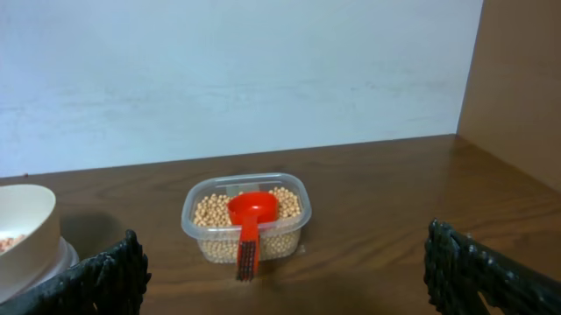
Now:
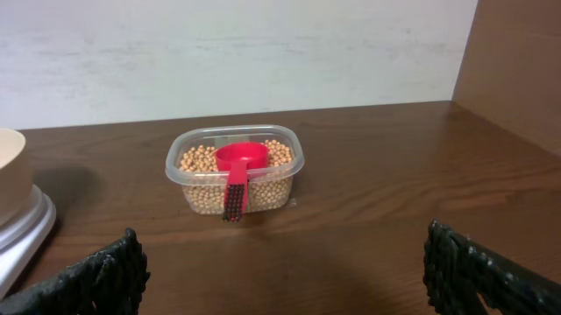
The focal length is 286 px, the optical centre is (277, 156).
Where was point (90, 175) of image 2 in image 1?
[110, 221]
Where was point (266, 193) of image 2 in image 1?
[276, 244]
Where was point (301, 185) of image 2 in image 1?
[309, 231]
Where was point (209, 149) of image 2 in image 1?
[221, 197]
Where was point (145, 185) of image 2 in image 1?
[161, 231]
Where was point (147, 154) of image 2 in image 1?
[163, 198]
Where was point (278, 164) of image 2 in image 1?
[286, 213]
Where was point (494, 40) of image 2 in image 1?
[494, 78]
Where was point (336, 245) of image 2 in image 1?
[344, 295]
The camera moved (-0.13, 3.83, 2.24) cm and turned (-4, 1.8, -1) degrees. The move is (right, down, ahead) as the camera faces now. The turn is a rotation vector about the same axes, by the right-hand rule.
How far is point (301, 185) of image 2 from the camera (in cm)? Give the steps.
Same point in image 1: (309, 231)
Lens distortion: small
Corrected for the turn = (309, 231) rotated by (4, -1.8, 1) degrees = (298, 210)
Disparity in y = 210 − 185 = 25 px
Pixels from centre = 210 − 156 = 54 px
Depth = (focal length × move down − pixels from centre × move ahead) ÷ disparity = (286 × 3.83 − 54 × 2.24) ÷ 25 = (1095.38 − 120.96) ÷ 25 = 974.42 ÷ 25 = 39.0 cm
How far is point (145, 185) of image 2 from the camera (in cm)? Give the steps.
Same point in image 1: (161, 231)
Lens distortion: small
Corrected for the turn = (161, 231) rotated by (4, -1.8, 1) degrees = (151, 209)
Disparity in y = 209 − 185 = 24 px
Pixels from centre = 209 − 156 = 53 px
Depth = (focal length × move down − pixels from centre × move ahead) ÷ disparity = (286 × 3.83 − 53 × 2.24) ÷ 24 = (1095.38 − 118.72) ÷ 24 = 976.66 ÷ 24 = 40.7 cm
